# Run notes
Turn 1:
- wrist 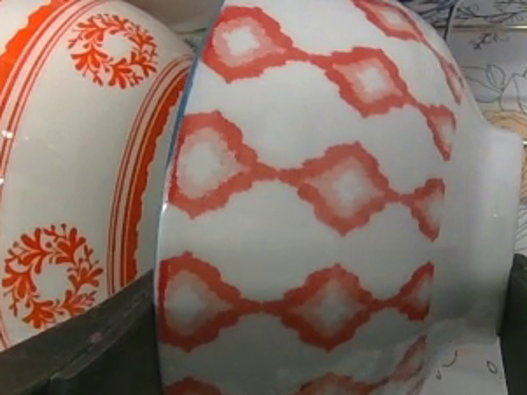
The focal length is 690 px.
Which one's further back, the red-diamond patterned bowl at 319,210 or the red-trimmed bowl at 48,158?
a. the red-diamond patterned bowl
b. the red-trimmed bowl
b.
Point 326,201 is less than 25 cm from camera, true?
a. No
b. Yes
b.
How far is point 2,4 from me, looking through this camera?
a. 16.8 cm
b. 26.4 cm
a.
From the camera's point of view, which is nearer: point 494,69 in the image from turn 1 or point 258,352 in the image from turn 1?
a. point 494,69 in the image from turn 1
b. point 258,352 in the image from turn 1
b.
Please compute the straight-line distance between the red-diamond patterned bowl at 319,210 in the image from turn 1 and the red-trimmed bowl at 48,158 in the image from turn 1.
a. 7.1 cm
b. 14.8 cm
a.
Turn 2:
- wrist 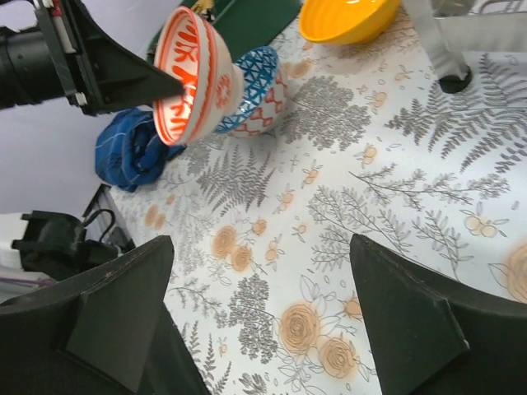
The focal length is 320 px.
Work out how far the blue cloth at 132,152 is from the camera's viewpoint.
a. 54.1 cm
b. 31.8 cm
a.
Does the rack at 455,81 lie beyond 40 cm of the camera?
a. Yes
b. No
b.
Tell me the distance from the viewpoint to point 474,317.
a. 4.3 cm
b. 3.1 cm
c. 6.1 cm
c.
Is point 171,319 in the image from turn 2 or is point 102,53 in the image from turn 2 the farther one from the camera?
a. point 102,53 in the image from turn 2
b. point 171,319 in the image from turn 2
b.
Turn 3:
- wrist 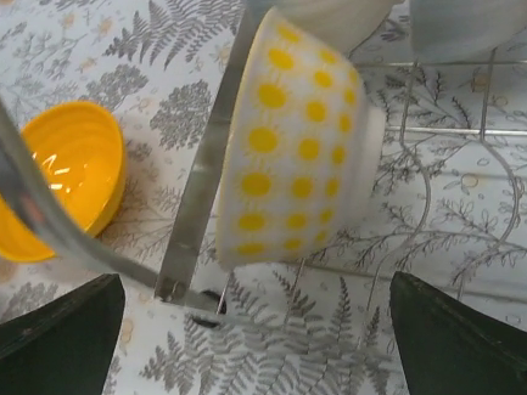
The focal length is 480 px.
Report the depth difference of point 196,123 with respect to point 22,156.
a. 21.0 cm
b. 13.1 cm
a.
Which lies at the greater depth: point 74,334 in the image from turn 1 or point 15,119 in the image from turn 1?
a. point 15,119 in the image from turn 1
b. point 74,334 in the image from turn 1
a.
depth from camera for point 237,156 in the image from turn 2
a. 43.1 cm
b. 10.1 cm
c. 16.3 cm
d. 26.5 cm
a.
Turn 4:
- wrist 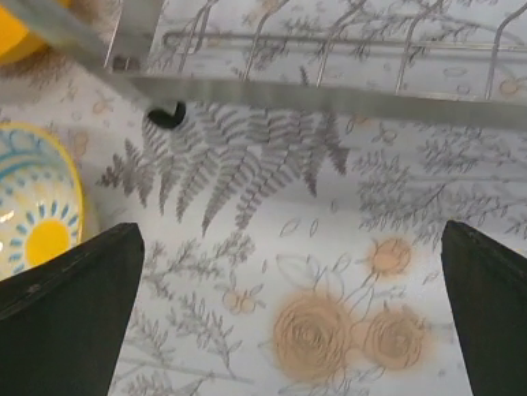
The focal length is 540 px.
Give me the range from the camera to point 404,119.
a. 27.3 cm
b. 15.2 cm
a.
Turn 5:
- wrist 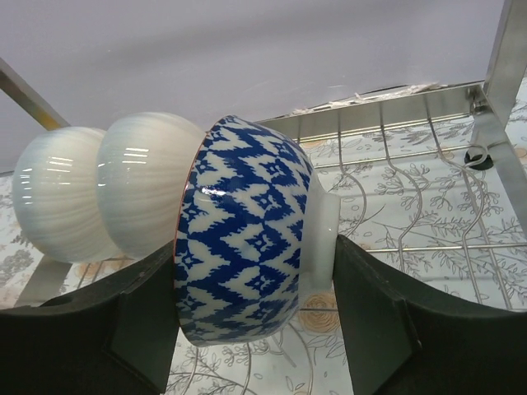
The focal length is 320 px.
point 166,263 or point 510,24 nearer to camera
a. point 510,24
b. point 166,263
b.
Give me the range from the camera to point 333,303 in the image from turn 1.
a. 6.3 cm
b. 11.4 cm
b.
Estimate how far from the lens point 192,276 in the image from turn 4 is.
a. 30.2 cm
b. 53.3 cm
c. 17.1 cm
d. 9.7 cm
a.
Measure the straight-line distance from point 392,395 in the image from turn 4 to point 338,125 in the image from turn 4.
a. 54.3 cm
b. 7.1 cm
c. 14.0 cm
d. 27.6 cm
c.
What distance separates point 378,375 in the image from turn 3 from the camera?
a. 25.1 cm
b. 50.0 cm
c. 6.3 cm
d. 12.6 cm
a.
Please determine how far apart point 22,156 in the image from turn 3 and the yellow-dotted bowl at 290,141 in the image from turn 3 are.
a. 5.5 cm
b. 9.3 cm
b.
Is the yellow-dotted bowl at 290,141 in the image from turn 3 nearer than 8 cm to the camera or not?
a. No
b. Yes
a.
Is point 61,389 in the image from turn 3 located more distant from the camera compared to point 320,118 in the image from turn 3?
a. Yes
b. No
b.
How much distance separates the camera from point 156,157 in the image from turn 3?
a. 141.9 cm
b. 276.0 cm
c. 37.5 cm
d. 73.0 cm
c.
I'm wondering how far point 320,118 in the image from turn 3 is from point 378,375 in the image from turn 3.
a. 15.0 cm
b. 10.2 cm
a.
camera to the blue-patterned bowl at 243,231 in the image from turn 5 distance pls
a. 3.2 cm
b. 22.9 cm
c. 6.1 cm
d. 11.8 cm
d.
